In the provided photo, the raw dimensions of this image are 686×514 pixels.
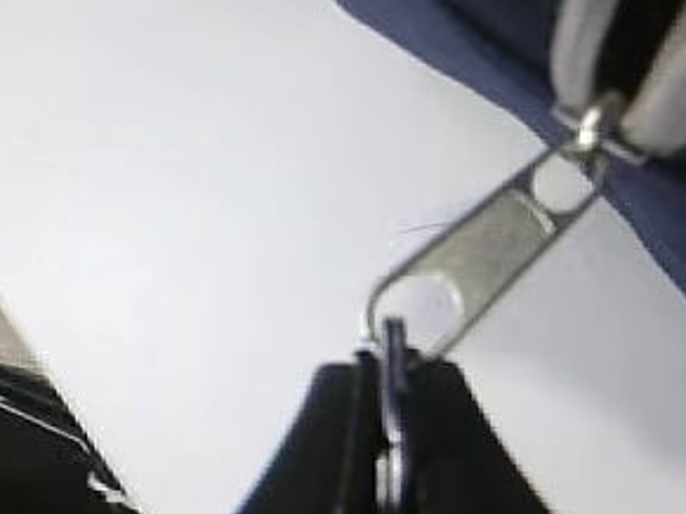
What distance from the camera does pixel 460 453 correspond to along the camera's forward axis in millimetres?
96

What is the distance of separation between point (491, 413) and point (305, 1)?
92mm

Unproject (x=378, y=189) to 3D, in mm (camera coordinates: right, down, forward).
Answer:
(7, -13, 225)

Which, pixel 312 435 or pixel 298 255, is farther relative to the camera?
pixel 298 255

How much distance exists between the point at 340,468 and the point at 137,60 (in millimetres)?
161

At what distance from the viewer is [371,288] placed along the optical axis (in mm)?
221

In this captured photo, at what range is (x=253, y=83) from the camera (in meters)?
0.23

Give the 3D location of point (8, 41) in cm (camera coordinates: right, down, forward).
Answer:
(-7.0, -4.5, 24.4)

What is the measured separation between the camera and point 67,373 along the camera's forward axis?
0.23 metres

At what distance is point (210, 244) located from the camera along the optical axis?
0.23 m

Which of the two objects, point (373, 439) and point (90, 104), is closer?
point (373, 439)

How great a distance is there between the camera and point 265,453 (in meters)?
0.22

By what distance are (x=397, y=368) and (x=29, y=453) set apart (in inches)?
30.49

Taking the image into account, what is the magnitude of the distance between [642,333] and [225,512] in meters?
0.09

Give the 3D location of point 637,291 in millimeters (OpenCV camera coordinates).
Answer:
(59, 7, 230)

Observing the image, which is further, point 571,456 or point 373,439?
point 571,456

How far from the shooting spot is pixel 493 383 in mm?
230

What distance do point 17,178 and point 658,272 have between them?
5.14 inches

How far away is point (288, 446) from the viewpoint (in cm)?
9.8

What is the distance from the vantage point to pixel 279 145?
23.0 cm

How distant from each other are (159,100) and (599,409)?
0.11 meters
